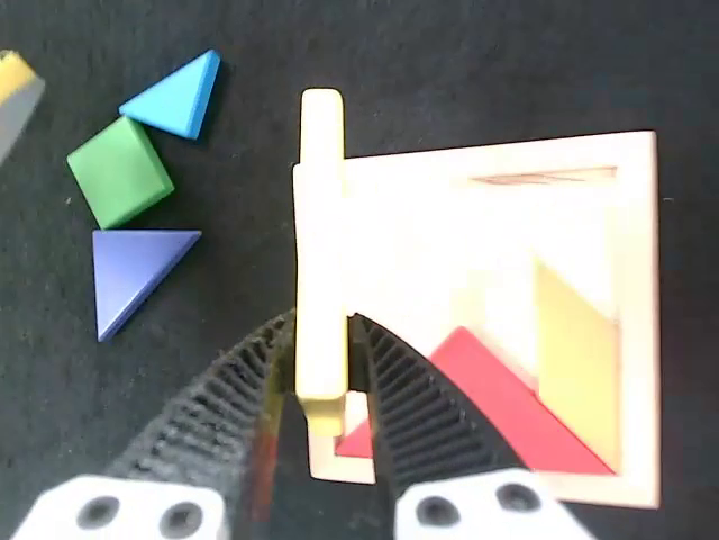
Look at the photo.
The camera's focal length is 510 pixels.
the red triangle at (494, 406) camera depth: 18.3 centimeters
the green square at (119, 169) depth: 21.8 centimeters
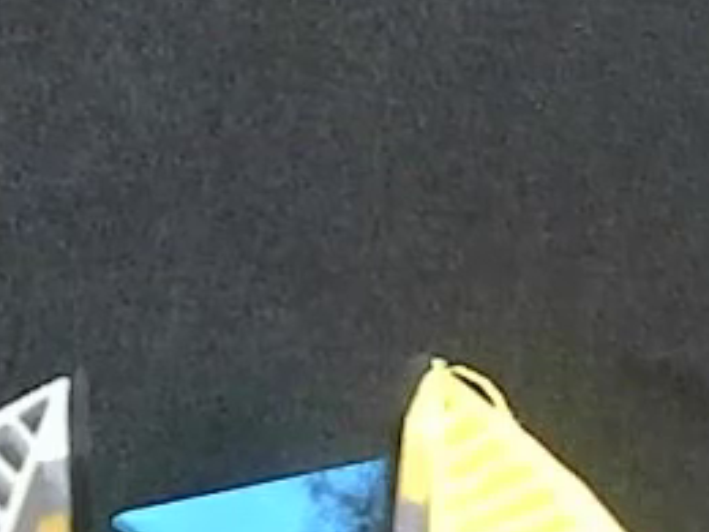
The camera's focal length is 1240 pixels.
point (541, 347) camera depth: 21.6 centimeters
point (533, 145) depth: 22.8 centimeters
